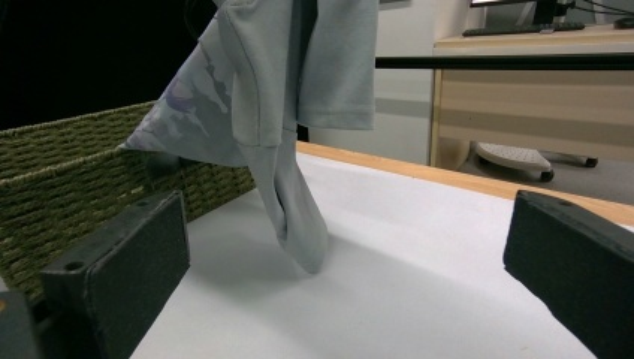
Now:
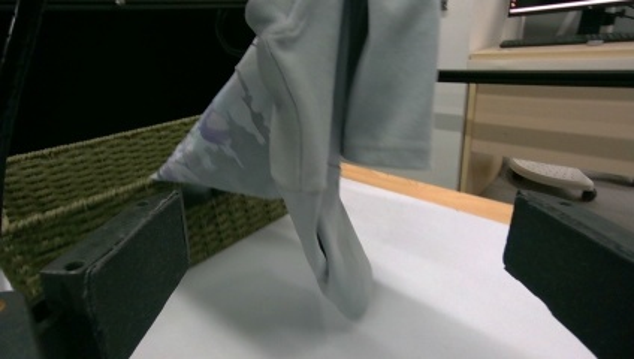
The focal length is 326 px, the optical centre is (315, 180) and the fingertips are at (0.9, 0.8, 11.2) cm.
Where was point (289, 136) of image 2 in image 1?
[248, 97]
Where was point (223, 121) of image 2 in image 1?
[188, 90]
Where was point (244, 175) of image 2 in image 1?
[209, 143]
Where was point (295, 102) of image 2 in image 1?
[252, 66]
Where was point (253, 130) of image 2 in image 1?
[216, 99]
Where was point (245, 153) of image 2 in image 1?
[210, 121]
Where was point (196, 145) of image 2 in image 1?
[163, 113]
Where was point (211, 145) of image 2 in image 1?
[177, 113]
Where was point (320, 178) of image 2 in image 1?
[276, 134]
